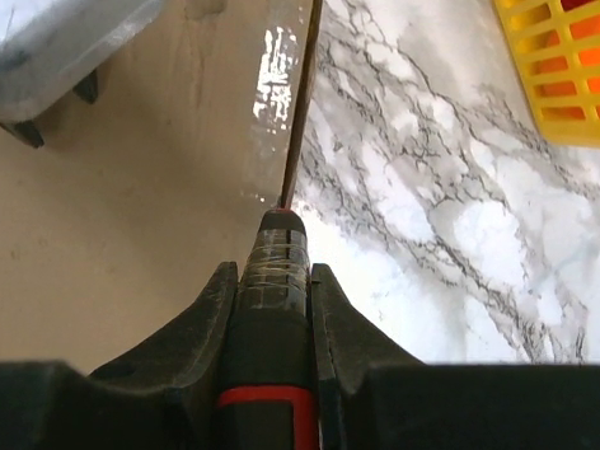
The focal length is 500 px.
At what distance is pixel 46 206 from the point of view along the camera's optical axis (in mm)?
229

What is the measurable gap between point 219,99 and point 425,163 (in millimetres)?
146

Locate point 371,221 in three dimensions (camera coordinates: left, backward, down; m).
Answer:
(-0.045, -0.317, -0.002)

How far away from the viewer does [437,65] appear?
1.028 feet

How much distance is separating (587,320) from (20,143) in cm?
36.5

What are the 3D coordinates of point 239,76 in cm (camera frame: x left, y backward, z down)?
(2.9, -23.6, -7.1)

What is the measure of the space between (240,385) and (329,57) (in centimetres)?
24.5

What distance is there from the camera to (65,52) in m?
0.074

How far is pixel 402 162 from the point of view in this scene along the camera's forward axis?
0.316 metres

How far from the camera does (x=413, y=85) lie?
1.024 feet

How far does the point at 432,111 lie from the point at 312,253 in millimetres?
119

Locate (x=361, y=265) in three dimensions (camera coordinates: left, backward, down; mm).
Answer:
(-39, -318, 25)

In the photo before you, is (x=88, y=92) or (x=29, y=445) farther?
(x=88, y=92)

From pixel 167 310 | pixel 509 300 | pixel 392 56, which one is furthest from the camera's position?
pixel 509 300

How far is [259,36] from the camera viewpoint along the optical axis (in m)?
0.236

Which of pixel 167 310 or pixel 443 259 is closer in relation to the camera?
pixel 167 310

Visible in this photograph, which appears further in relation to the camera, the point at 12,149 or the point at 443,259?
the point at 443,259

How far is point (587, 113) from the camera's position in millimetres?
262

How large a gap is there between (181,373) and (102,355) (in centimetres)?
17.4

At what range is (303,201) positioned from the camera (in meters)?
0.309

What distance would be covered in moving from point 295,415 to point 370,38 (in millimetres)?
262

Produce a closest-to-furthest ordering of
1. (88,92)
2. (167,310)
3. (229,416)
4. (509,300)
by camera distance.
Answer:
(229,416) < (88,92) < (167,310) < (509,300)

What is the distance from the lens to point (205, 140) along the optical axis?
0.236 metres
